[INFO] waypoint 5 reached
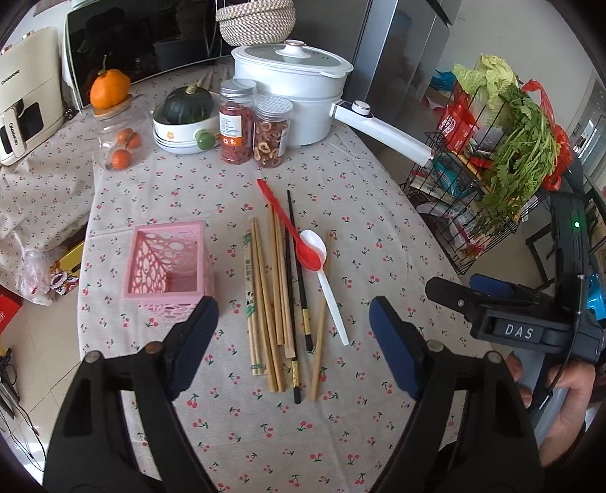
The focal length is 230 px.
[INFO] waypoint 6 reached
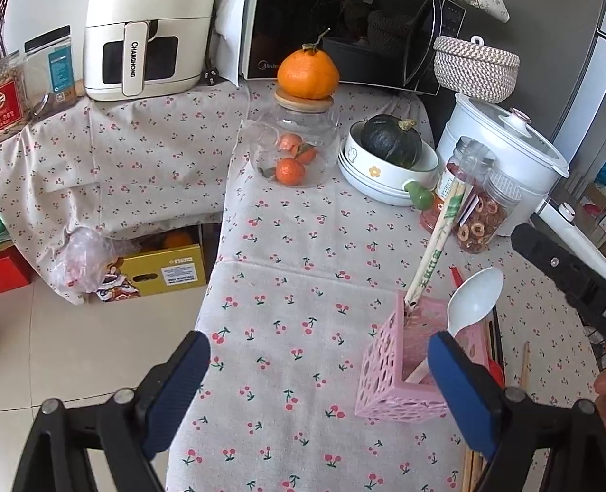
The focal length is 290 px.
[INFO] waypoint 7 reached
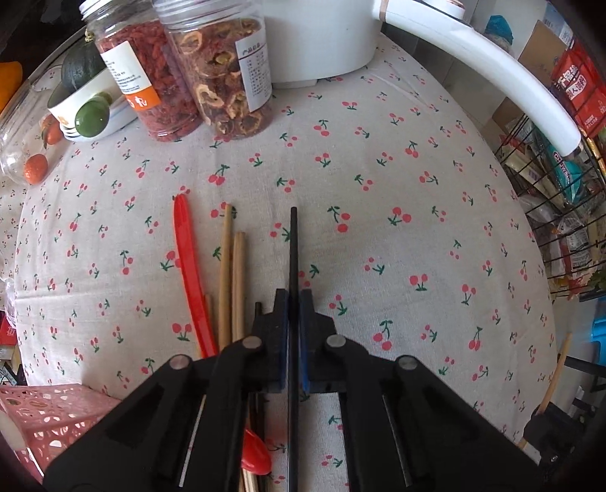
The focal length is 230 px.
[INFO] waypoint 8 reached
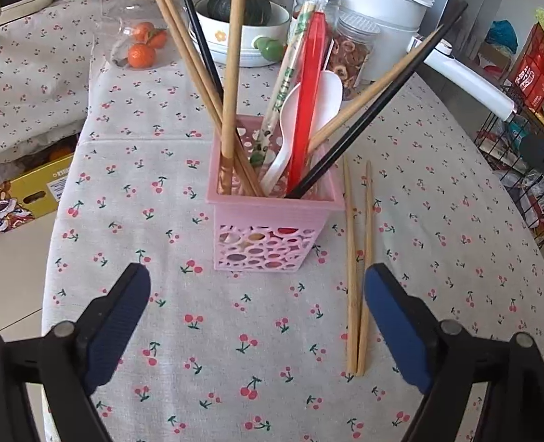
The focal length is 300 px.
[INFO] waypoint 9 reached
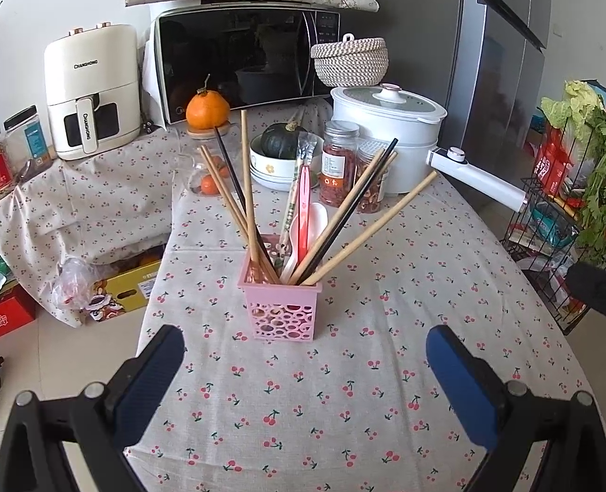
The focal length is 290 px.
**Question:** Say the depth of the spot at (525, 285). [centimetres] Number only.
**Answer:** 37.2

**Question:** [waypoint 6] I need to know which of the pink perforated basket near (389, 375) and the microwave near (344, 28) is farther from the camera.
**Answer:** microwave

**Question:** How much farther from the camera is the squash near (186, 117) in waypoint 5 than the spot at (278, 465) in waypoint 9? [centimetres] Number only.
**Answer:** 13.6

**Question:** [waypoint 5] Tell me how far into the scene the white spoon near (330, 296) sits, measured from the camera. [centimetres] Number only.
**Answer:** 27.8

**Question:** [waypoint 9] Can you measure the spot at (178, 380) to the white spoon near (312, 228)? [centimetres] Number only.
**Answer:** 22.1

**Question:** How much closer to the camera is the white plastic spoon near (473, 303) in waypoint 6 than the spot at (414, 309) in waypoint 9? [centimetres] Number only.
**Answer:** 17.4

